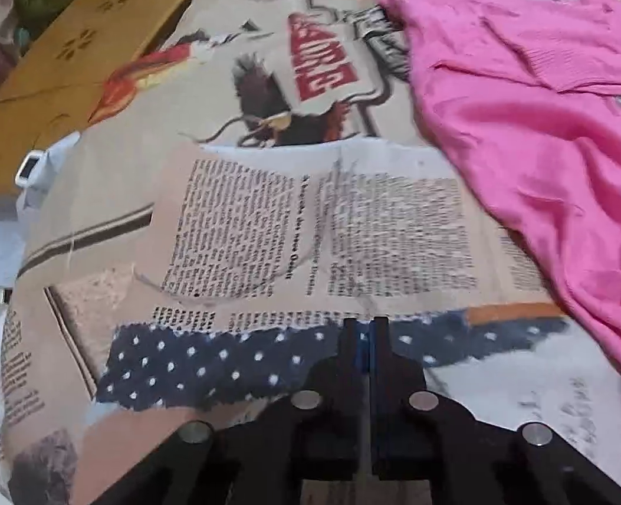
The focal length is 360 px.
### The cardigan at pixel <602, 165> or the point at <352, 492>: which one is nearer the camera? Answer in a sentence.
I'd say the point at <352, 492>.

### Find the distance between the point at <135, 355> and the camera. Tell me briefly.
0.16m, roughly.

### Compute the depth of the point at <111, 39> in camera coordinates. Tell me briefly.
0.41m from the camera.

